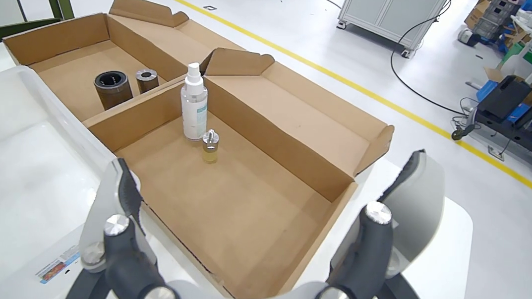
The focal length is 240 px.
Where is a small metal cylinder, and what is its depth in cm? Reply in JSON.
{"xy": [113, 88], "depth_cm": 37.5}
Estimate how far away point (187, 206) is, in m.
0.339
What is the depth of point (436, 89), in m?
2.148
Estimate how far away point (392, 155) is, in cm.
141.9
